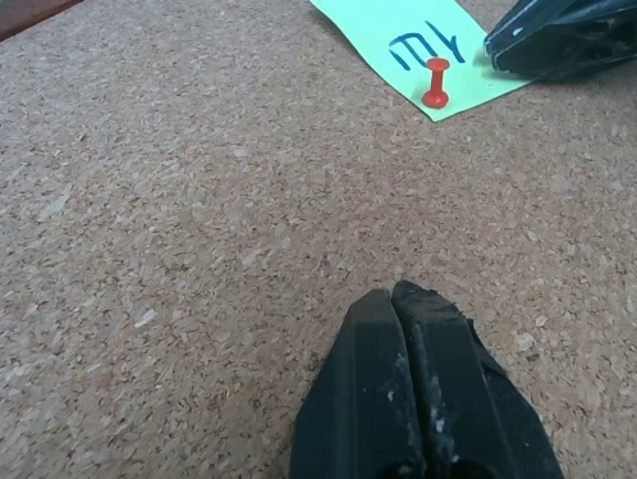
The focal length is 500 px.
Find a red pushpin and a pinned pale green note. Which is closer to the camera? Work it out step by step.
Red pushpin: at (436, 99), depth ≈ 15.1 cm
Pinned pale green note: at (399, 21), depth ≈ 18.3 cm
Depths: 15.1 < 18.3
Closer to the camera: red pushpin
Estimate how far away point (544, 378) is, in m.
0.10
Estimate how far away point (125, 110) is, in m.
0.14
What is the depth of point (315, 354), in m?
0.10
